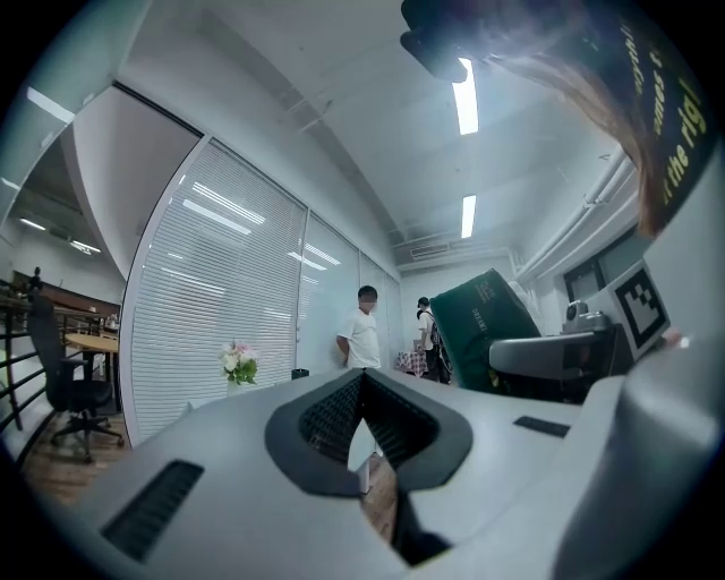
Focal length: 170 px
From the camera, how far is the spot at 474,158? [meters] Leave out the unit.
1.89
how much further back is the spot at 425,231 compared to the spot at 406,164
[meters] Leave out the unit.
1.62
Based on this photo, what's the distance between the spot at 406,164 and the spot at 417,164? [meters] Leave out the unit.
0.17
Measure the straight-line distance from the spot at 425,231 to the spot at 474,158. [meters] Leave out the unit.
2.00
Who's closer to the camera, the spot at 332,128 or the spot at 237,331?
spot at 237,331
From the camera, how far is the spot at 485,237? [meters] Leave out the unit.
3.59
